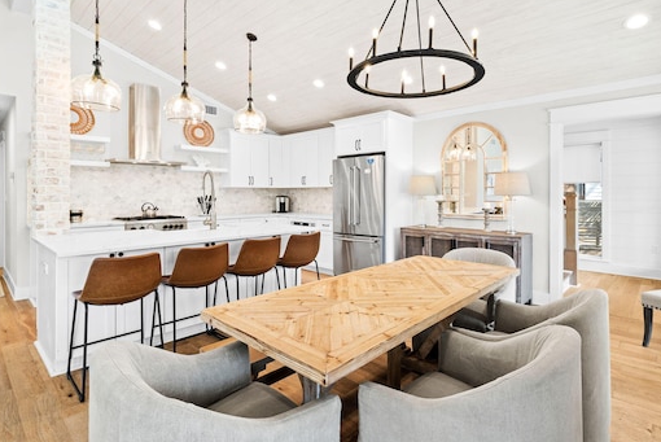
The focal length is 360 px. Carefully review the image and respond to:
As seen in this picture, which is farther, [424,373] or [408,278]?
[408,278]

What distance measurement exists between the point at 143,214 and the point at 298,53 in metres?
3.40

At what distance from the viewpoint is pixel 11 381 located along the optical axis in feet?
8.88

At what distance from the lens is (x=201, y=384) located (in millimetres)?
1455

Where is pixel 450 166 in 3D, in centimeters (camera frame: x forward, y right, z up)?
(479, 165, 75)

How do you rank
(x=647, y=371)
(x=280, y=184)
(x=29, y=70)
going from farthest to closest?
(x=280, y=184), (x=29, y=70), (x=647, y=371)

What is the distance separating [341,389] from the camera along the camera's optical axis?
1889 millimetres

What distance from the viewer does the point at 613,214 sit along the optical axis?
5318 mm

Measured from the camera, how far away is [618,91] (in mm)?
3416

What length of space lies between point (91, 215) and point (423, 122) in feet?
16.0

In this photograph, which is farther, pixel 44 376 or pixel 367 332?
pixel 44 376

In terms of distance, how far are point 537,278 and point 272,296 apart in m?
3.55

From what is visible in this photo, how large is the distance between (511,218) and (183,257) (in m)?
3.45

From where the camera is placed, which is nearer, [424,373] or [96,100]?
[424,373]

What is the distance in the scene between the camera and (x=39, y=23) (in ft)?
10.9

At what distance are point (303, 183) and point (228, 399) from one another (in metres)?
5.13

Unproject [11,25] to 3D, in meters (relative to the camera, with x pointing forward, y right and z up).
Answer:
(4.45, -3.73, 2.32)

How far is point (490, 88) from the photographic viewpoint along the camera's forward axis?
13.1 ft

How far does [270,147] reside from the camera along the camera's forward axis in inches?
264

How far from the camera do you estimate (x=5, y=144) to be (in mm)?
5570

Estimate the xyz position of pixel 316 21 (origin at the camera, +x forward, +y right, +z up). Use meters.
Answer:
(3.70, -0.13, 2.09)

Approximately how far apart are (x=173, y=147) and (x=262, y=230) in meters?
3.30

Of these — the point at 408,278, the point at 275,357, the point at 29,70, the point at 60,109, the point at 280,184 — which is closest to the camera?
the point at 275,357
